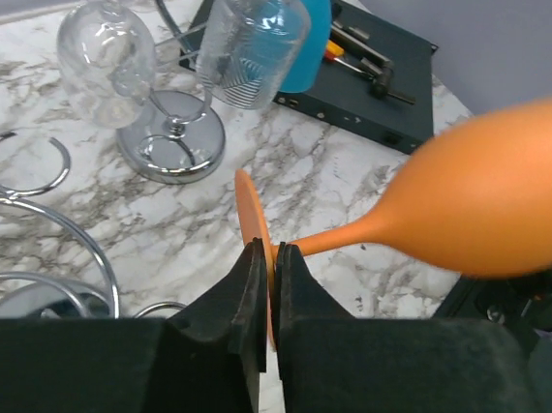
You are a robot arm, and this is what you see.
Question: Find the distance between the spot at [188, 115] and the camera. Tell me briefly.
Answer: It's about 52.0 centimeters away.

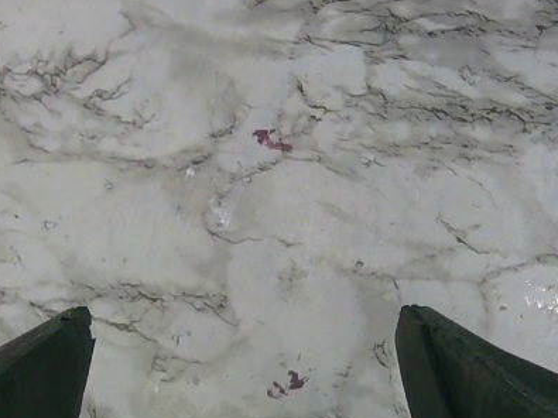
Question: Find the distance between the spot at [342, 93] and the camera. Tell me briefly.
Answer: It's about 31.3 centimeters away.

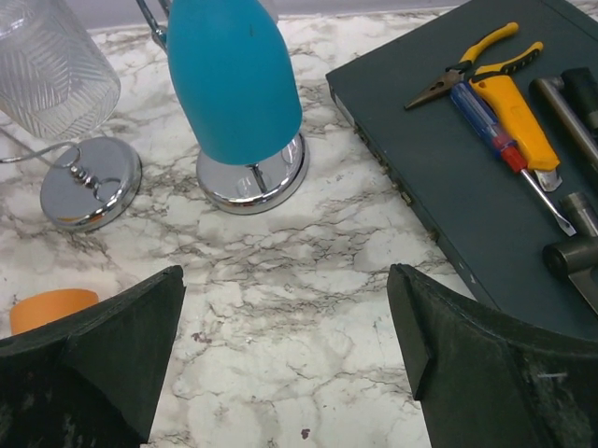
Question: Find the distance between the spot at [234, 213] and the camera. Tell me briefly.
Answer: It's about 45.0 centimeters away.

